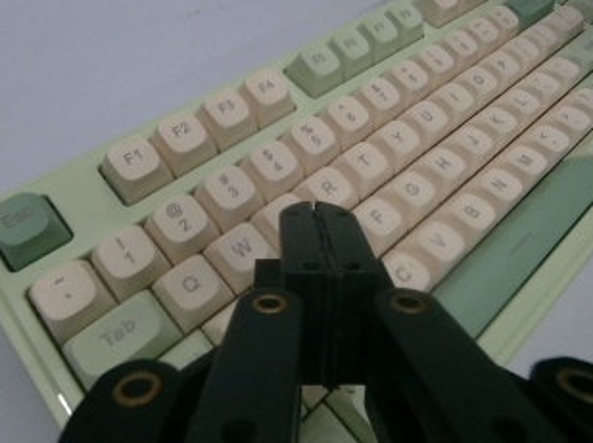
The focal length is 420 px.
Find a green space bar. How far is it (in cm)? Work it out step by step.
Position in the image: (484, 280)
Endpoints: (504, 219), (543, 258)
Apparent span = sqrt((543 - 504)**2 + (258 - 219)**2) = 55 px
Actual span ~ 1.8 cm
Distance from the camera = focal length * actual span / apparent span = 420 * 1.8 / 55 = 13.7 cm
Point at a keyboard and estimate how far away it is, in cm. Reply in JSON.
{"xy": [467, 119], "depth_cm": 17.6}
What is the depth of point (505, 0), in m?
0.211
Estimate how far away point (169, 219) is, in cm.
12.7
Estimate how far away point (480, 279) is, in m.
0.131
